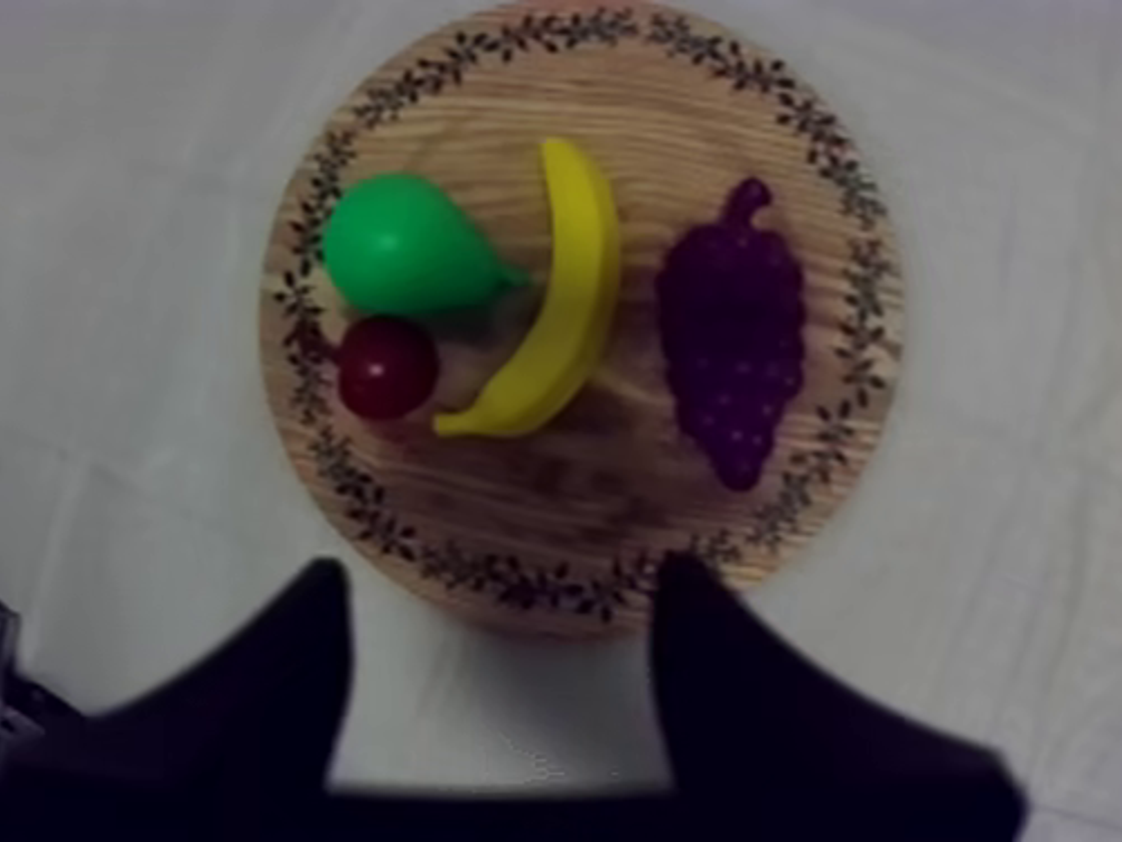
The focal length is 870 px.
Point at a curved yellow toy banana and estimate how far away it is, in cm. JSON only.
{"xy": [534, 384], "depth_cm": 37.2}
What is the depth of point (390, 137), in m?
0.413
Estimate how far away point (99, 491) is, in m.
0.434
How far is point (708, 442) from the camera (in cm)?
36.0
